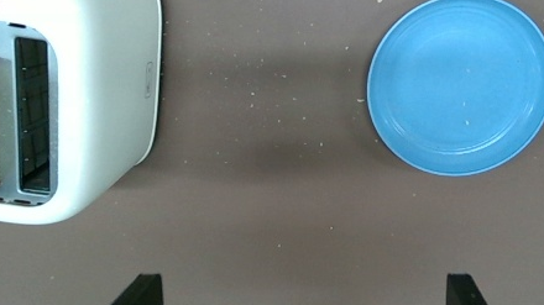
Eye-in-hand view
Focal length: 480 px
Operator: How far forward until the jaws are level with the blue plate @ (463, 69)?
Robot: 362 millimetres
Operator: The toaster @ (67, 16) on the left side of the tool?
Robot: yes
Operator: Is the blue plate positioned to the left or right of the gripper in this frame?
Robot: right
